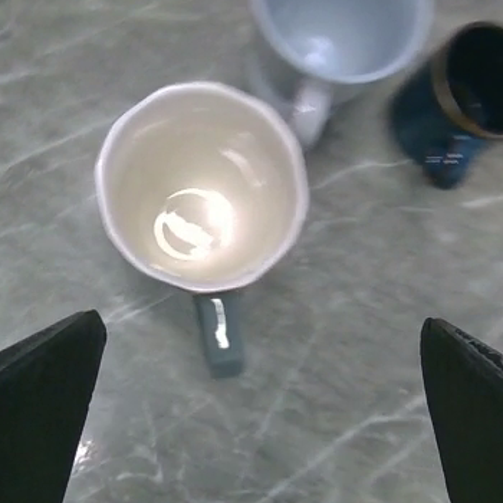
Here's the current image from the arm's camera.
If this image were projected onto a see-through screen, is the dark blue mug on the left or right for viewers on the projector's side?

Right.

Which way, left or right, should the dark blue mug be pushed, as seen from the camera, to bring it to the middle of the picture?

Left.

